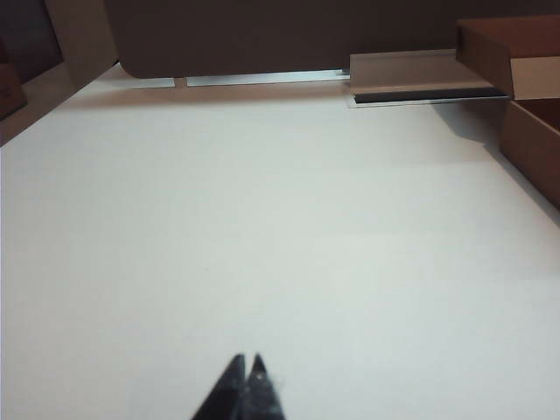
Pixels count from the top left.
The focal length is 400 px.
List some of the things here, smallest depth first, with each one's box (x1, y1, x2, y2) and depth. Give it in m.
1. brown cardboard box: [500, 98, 560, 209], 0.409 m
2. dark brown panel: [457, 24, 514, 95], 0.485 m
3. brown cardboard box: [457, 15, 560, 100], 0.593 m
4. dark brown panel: [106, 0, 560, 78], 0.705 m
5. dark brown panel: [46, 0, 117, 88], 2.501 m
6. brown cardboard box: [0, 63, 26, 120], 2.864 m

